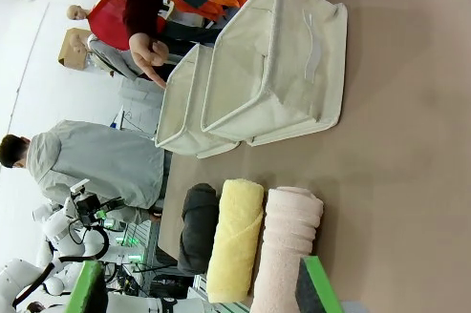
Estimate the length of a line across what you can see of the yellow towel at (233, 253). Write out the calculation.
Real size ≈ 21.8 cm
Opposite edges: (225, 301), (246, 180)
Size in the image = √((246 - 225)² + (301 - 180)²) = 123 px
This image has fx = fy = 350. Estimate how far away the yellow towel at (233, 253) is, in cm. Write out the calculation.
Distance from the camera = focal length · real size / size in the image = 350 · 21.8 / 123 = 62.0 cm
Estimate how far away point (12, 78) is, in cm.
433.2
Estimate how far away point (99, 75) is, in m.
4.875
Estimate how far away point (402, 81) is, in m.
0.371
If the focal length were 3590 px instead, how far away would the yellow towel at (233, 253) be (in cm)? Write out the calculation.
Distance from the camera = focal length · real size / size in the image = 3590 · 21.8 / 123 = 636.3 cm
